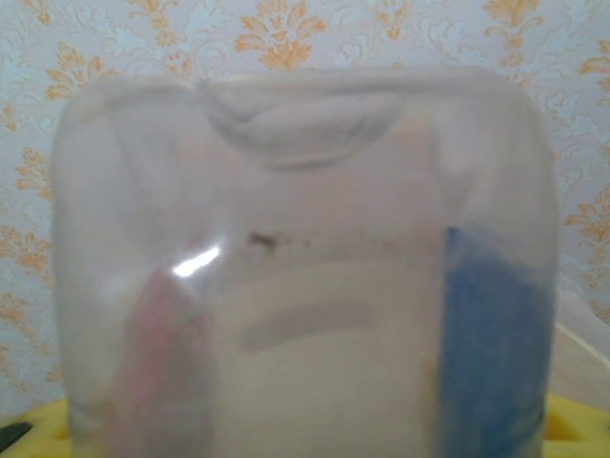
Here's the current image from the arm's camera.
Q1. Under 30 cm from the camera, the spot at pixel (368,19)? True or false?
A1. True.

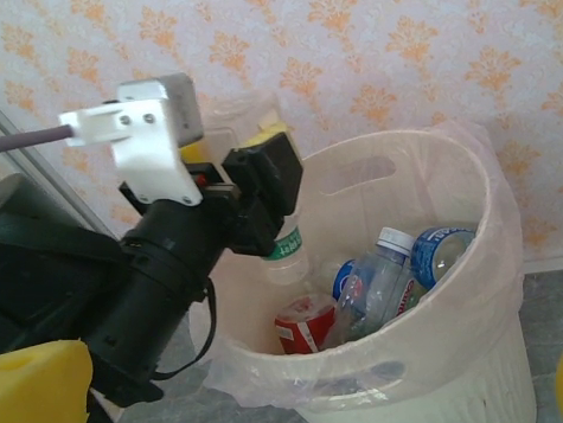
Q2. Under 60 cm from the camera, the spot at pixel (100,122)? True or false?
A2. True.

